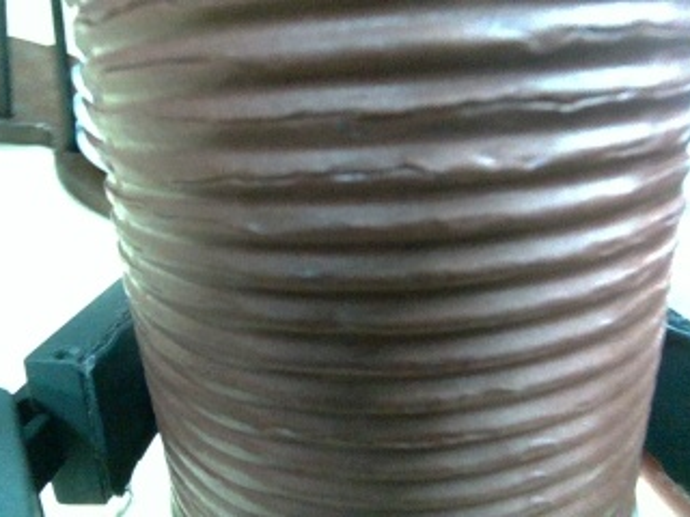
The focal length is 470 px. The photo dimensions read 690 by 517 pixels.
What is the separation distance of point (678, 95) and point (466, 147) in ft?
0.081

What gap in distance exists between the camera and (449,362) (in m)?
0.045

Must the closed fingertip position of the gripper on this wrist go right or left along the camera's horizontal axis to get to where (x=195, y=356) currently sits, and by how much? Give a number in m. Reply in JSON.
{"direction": "left", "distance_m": 0.025}

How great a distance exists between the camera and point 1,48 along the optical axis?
229 mm

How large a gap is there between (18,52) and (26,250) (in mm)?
158

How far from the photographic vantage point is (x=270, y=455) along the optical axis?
5.1 centimetres

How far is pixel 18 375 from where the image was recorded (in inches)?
5.58

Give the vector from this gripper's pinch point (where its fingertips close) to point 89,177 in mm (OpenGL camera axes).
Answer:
(-123, 45, -96)

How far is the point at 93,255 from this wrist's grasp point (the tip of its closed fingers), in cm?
13.5

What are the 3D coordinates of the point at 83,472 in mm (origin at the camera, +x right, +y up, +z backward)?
(-38, -31, -68)

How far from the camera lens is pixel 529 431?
4.9 cm

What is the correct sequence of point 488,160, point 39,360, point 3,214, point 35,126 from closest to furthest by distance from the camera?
point 488,160 → point 39,360 → point 3,214 → point 35,126

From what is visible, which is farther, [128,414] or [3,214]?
[3,214]

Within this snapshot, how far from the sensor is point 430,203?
0.130 ft

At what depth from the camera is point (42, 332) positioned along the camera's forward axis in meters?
0.156

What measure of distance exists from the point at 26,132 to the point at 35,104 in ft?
0.070

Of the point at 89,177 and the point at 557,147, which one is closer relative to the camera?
the point at 557,147

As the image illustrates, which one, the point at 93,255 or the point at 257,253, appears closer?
the point at 257,253

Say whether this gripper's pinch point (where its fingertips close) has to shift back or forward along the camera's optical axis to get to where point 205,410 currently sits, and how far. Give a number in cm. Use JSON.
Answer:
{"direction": "back", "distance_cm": 5.8}

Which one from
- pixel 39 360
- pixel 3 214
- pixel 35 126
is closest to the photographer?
pixel 39 360

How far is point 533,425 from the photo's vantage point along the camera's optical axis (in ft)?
0.162

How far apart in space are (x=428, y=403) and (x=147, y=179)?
0.118 feet

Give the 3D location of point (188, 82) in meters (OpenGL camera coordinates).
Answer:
(-0.014, 0.016, -0.041)

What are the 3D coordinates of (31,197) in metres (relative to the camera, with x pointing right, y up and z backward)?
(-0.136, 0.027, -0.202)

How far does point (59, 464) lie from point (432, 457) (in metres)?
0.055

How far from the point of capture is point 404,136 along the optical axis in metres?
0.038

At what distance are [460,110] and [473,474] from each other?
1.45 inches
